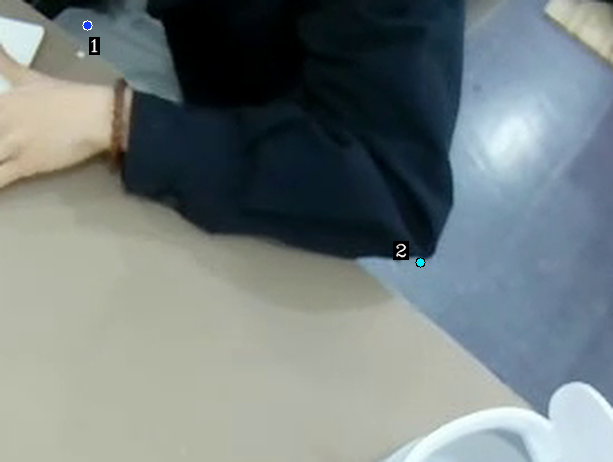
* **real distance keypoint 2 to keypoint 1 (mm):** 1026
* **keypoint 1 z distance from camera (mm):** 855
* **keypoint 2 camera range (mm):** 1715
